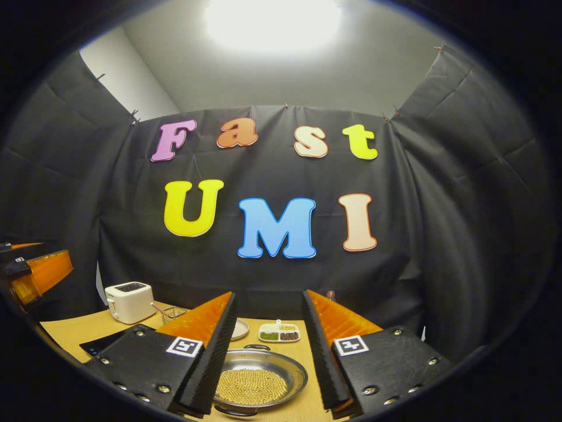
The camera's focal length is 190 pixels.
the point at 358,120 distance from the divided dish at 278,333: 56.5 inches.
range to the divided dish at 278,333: 23.4 inches.
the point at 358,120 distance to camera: 42.4 inches.
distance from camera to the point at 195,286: 30.4 inches.
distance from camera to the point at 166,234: 31.8 inches.
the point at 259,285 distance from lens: 31.2 inches.
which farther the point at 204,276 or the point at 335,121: The point at 335,121.
